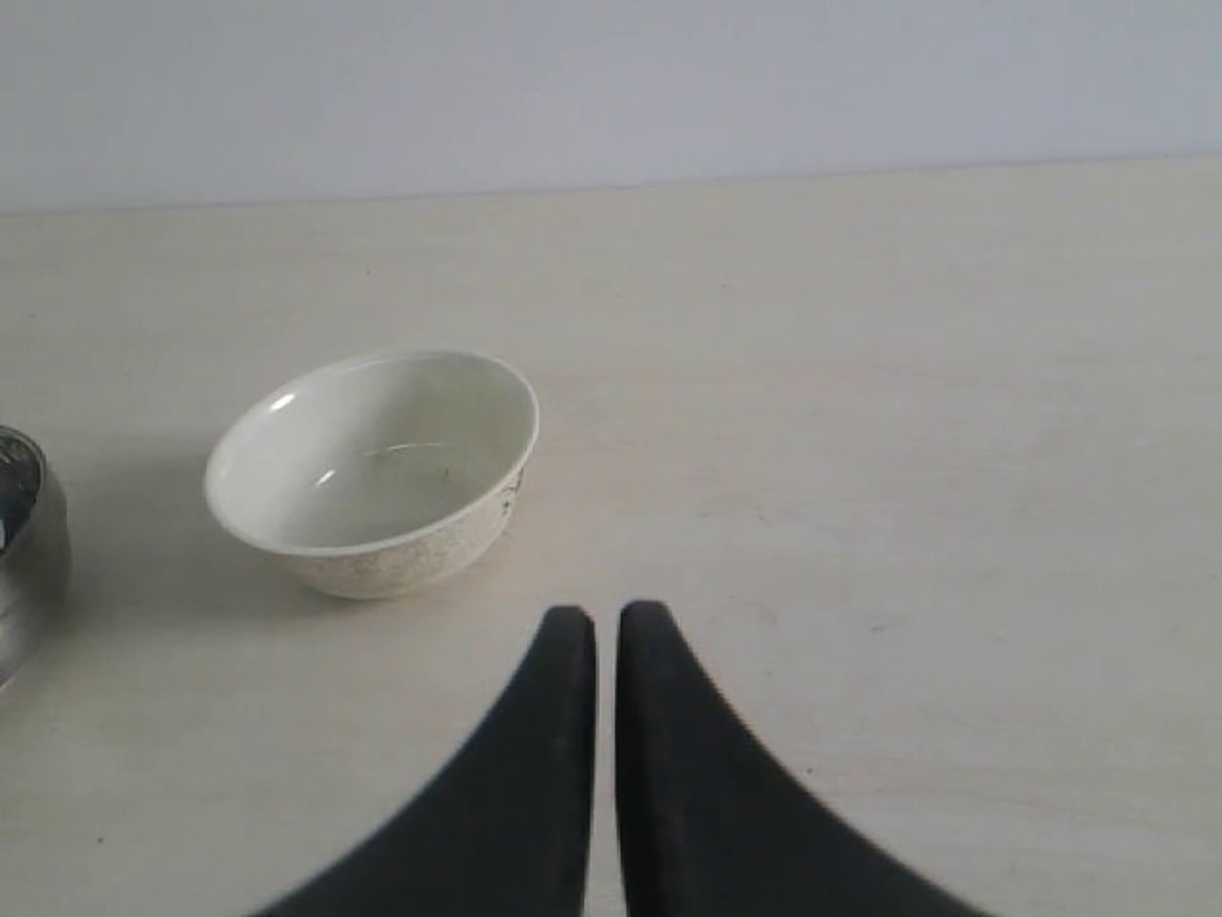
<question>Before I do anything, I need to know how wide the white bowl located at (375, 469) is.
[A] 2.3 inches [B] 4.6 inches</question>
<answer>B</answer>
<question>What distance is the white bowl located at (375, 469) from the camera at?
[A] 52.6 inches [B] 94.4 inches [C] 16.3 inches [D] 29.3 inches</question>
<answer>C</answer>
